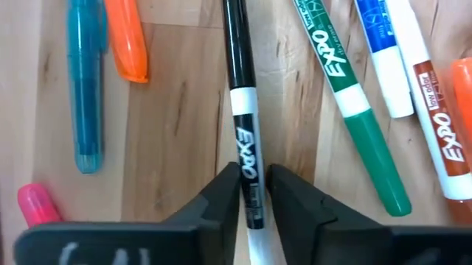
Question: Can you tell how far the printed label @ x=446, y=136 is from the camera? Round it.
Answer: 8 cm

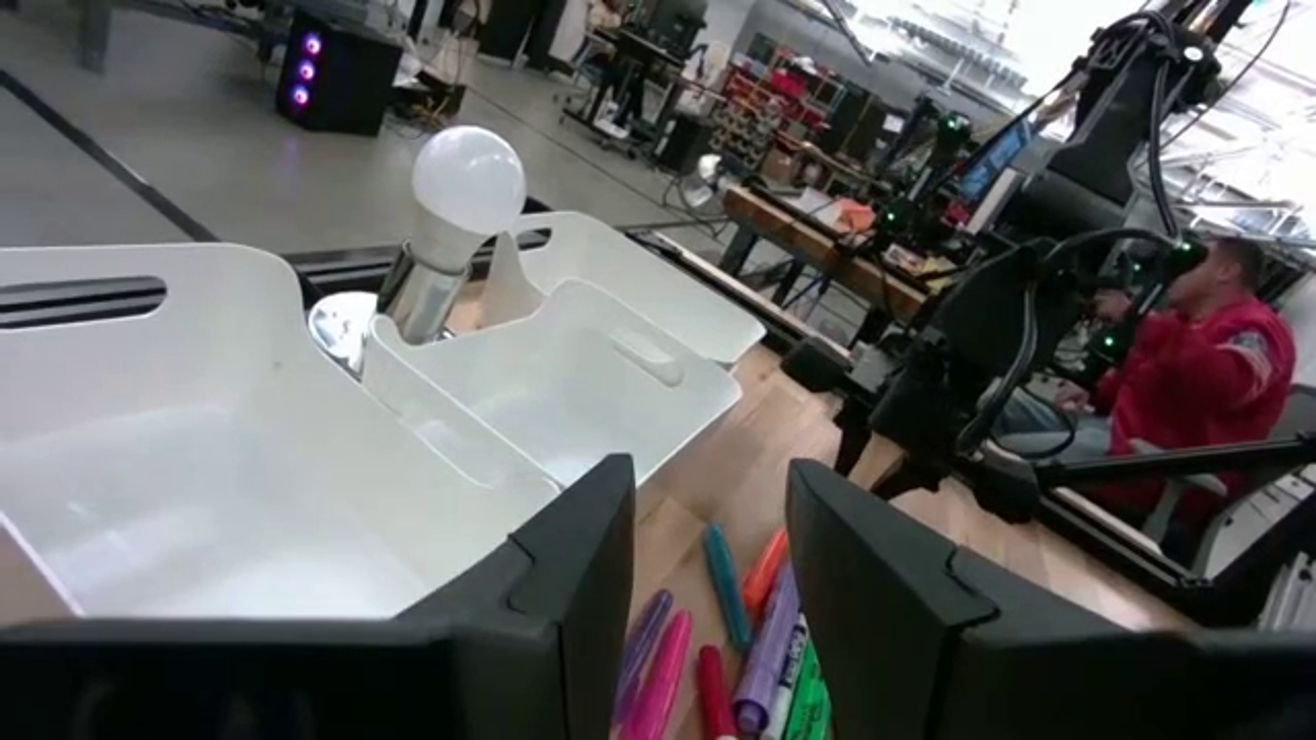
Question: Can you tell how far the purple marker @ x=761, y=677 is from the camera? Round it.
Answer: 31 cm

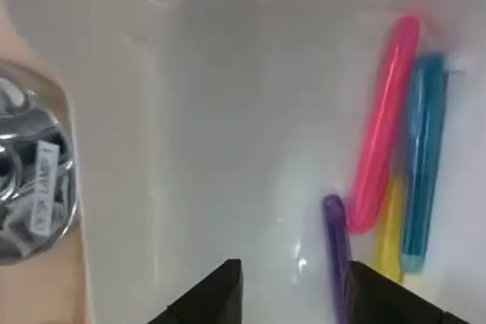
Question: Can you tell how far the blue marker @ x=426, y=99 is from the camera? Round it.
Answer: 15 cm

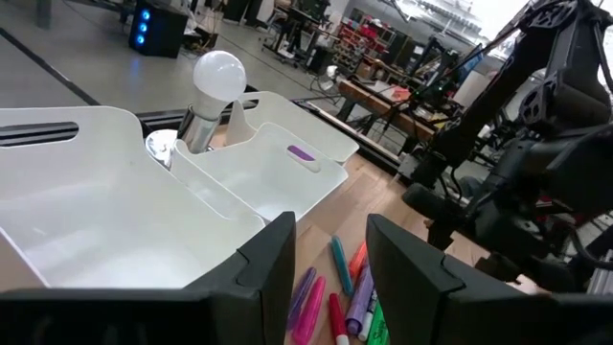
Question: Can you tell how far the purple marker @ x=301, y=290 is from the camera? Round it.
Answer: 31 cm

